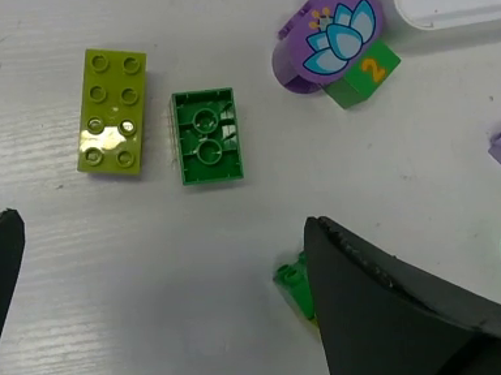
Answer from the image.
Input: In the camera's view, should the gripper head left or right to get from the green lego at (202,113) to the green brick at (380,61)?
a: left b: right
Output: b
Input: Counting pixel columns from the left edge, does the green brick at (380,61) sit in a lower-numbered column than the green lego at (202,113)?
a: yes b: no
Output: b
